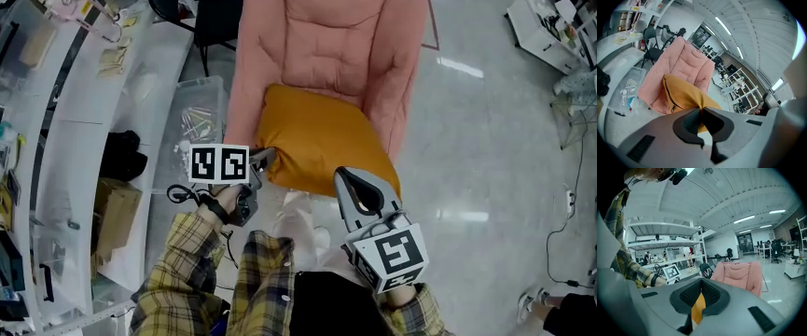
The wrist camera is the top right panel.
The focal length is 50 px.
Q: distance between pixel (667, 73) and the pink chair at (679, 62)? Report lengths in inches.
Approximately 8.1 in.
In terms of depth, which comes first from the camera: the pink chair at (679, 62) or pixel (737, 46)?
The pink chair at (679, 62).
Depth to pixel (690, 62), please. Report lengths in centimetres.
Approximately 61.6 cm.
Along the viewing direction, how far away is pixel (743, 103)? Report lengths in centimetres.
Approximately 230.8 cm.
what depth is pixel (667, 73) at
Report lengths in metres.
Approximately 0.447 m.
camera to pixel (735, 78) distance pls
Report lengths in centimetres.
Approximately 374.3 cm.
